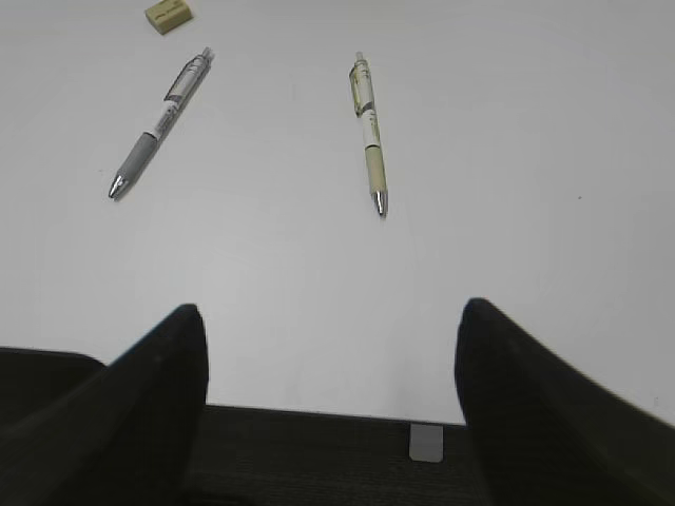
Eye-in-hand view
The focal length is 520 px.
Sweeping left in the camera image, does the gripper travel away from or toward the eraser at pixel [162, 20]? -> Toward.
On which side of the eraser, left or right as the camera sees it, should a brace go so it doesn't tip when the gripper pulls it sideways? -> Right.
